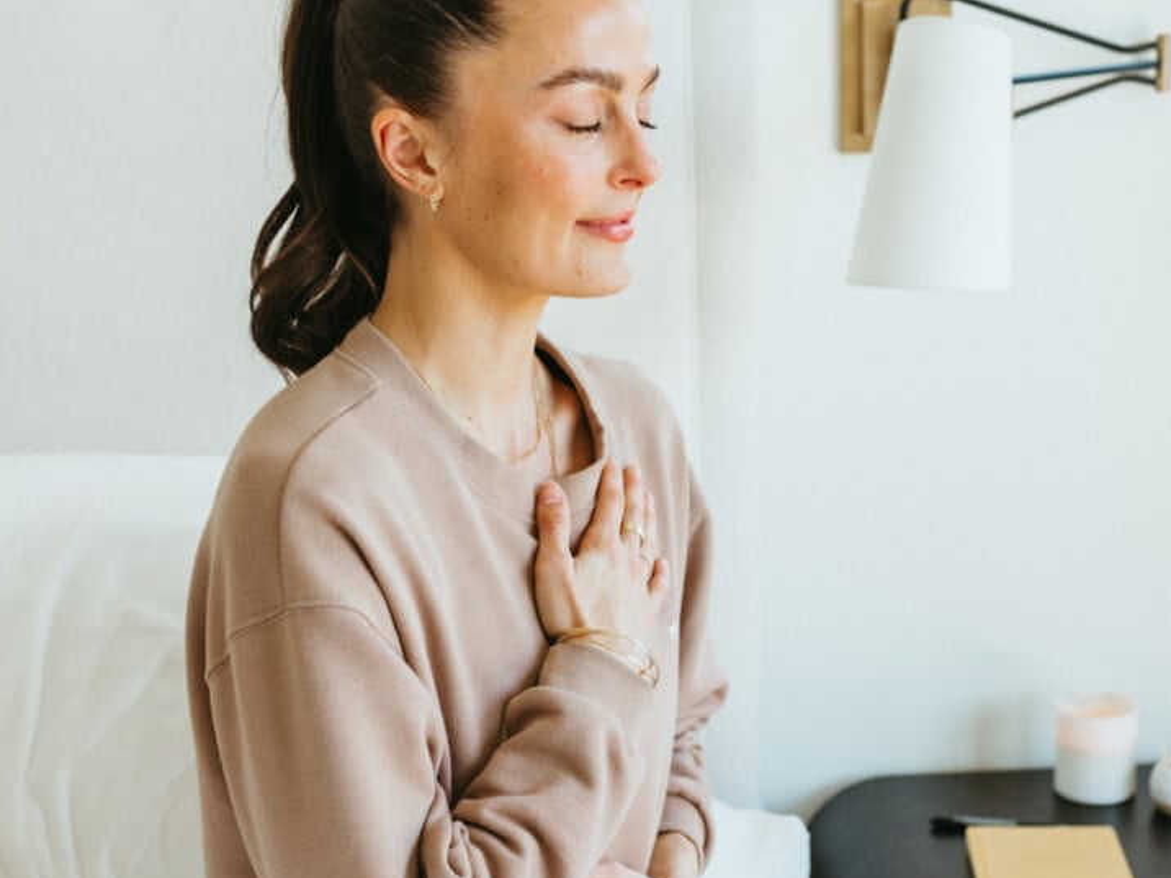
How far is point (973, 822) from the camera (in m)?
1.744
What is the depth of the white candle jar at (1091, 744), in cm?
176.2
